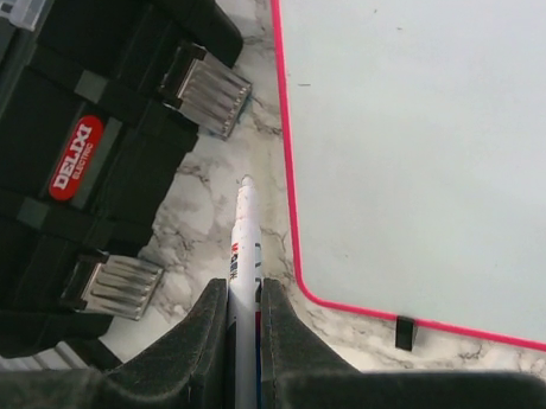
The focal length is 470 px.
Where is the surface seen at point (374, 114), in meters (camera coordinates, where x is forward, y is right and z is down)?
(0.318, 0.068, -0.060)

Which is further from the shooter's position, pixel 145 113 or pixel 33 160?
pixel 145 113

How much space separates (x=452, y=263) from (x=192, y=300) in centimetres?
27.1

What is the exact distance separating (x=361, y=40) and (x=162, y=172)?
0.275 metres

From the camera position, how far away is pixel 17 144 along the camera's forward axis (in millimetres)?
374

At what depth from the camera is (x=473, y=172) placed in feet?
0.972

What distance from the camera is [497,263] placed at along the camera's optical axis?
30.5 cm

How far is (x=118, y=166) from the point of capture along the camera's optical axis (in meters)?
0.433

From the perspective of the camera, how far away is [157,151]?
1.571 ft

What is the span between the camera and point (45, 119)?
38.2cm

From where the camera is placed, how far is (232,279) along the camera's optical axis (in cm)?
13.7

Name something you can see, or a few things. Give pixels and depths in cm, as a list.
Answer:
- white marker (245, 240): 14.9 cm
- board (455, 144): 29.7 cm

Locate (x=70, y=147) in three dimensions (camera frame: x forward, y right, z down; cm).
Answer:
(40.2, -17.5, -4.9)

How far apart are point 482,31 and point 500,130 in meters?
0.058

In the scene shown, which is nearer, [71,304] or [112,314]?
[71,304]

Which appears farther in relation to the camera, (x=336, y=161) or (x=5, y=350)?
(x=5, y=350)

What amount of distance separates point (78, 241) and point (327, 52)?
273mm

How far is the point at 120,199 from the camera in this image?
1.490 feet
